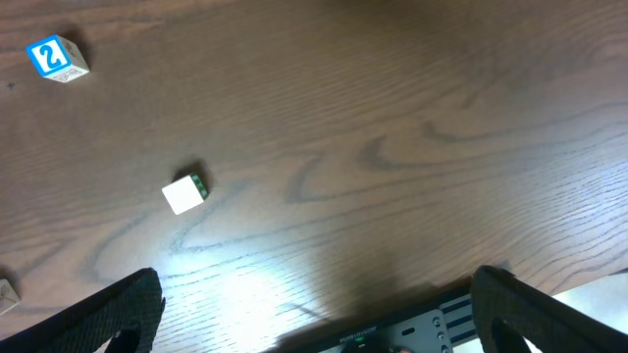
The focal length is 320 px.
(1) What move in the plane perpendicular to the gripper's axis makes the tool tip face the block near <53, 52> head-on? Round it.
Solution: Left by 23 cm and up by 5 cm.
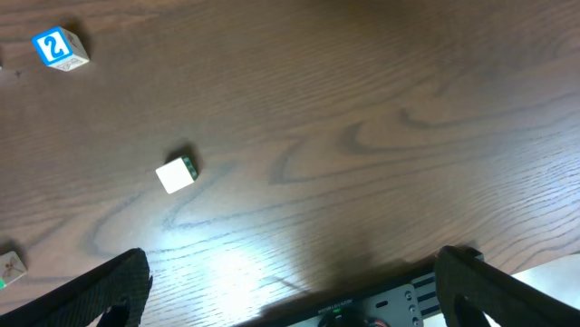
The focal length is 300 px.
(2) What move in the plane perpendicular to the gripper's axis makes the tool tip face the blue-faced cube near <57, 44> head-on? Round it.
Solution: Left by 23 cm and up by 6 cm.
